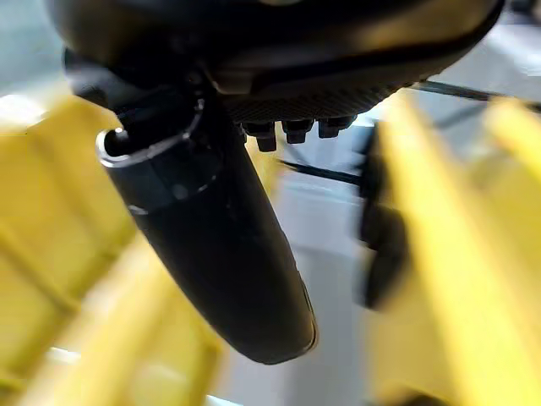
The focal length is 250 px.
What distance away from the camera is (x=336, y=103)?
5.9cm

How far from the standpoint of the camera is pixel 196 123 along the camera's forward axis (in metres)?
0.049

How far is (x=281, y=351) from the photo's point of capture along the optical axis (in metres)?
0.076

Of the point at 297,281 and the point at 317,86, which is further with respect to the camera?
the point at 297,281

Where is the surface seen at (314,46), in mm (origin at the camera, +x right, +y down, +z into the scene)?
(8, -28, 45)

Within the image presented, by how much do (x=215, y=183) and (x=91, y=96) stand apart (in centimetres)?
2.9

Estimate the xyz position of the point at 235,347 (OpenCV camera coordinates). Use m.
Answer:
(-0.010, 0.041, 0.076)

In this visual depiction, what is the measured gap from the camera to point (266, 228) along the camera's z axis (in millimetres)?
63

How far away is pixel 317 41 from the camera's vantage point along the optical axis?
0.145 ft

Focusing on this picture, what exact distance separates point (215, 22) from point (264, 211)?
0.038m

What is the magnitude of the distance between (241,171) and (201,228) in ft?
0.051

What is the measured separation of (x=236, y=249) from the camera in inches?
2.33

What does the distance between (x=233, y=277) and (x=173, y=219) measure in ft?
0.067

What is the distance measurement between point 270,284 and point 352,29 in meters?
0.056

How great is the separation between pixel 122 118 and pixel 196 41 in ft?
0.072

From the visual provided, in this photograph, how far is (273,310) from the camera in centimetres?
7.0

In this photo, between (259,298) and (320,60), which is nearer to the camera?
(320,60)

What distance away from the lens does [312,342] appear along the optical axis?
0.283 feet

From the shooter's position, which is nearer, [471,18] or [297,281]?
[471,18]

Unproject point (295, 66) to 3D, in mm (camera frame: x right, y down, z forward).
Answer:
(5, -26, 47)

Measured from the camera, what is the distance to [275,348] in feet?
0.246
